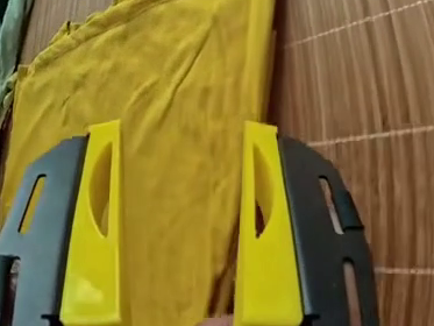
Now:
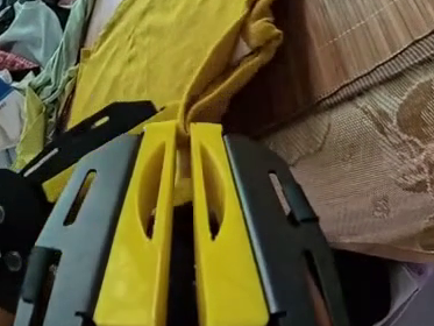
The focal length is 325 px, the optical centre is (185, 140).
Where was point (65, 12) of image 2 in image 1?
out of view
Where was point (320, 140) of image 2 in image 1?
out of view
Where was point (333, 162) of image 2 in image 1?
out of view
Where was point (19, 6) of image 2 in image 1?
out of view
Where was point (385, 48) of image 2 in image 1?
out of view
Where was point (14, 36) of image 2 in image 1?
out of view
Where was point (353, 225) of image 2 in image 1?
out of view
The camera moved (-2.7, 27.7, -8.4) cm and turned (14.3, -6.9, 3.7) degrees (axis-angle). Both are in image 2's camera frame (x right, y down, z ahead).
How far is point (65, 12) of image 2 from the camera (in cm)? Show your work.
Match in image 1: out of view, so can't triangulate
Estimated depth ~ 102.8 cm
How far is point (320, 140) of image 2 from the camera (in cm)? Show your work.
Match in image 1: out of view, so can't triangulate
Estimated depth ~ 23.3 cm
